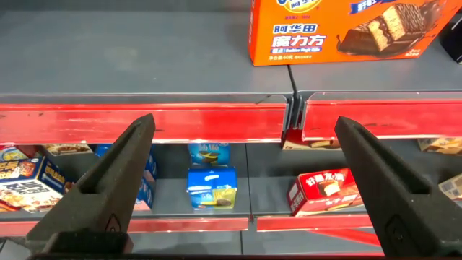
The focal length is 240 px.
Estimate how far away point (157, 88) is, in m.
0.220
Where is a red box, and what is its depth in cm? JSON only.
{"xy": [323, 191], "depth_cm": 48.7}
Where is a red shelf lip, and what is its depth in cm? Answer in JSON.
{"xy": [13, 228], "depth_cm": 54.5}
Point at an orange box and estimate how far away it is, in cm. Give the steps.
Position in the image: (305, 31)
Endpoints: (249, 32), (438, 32)
Size in the image = 438 - 249 = 189 px
Actual size ≈ 18.3 cm
Depth = focal length × actual size / size in the image = 240 × 18.3 / 189 = 23.2 cm
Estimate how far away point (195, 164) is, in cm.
60.9
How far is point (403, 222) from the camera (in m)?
0.076
